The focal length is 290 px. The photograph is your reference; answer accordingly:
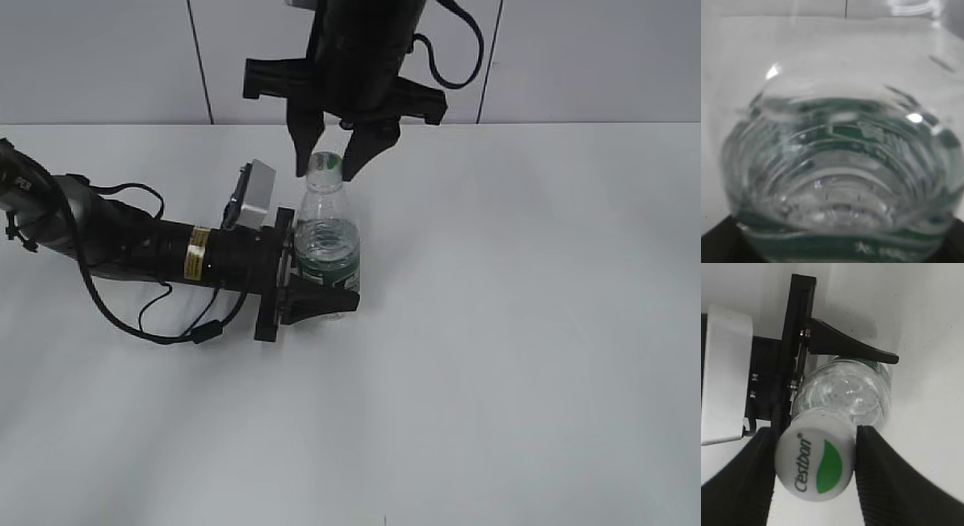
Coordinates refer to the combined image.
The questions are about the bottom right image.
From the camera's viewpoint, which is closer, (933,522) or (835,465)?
(933,522)

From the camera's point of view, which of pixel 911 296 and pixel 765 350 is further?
pixel 911 296

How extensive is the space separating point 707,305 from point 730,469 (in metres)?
0.286

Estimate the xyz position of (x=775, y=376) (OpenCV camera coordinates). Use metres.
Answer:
(-0.044, -0.014, 0.220)

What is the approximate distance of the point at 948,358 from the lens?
0.286 metres

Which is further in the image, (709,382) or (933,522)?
(709,382)

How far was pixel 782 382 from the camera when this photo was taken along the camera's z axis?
0.732 feet

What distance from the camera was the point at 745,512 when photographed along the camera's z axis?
0.245 feet

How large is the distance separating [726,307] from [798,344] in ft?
0.416

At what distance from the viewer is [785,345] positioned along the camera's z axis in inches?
9.02

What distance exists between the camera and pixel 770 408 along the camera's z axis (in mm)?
233

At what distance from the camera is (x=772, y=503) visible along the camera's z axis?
353mm

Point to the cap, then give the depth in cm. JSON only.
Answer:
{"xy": [815, 460], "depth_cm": 11.9}

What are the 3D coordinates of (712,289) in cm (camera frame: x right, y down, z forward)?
(-13.2, -11.5, 31.4)

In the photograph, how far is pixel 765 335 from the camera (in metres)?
0.314

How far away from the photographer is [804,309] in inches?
9.38

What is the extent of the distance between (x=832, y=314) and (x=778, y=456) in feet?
0.677

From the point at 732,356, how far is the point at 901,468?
0.368ft
